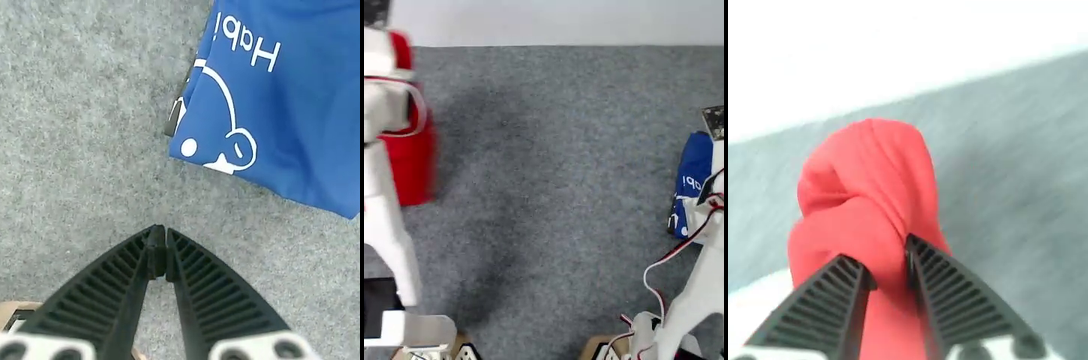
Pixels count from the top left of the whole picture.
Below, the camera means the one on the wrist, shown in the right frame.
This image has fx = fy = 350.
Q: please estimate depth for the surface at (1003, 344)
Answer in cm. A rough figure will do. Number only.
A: 8
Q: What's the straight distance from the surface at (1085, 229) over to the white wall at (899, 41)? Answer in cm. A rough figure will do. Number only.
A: 29
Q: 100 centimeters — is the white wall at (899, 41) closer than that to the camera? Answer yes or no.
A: yes
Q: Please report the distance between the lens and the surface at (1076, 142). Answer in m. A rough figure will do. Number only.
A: 0.39
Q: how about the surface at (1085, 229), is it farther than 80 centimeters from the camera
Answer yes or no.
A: no
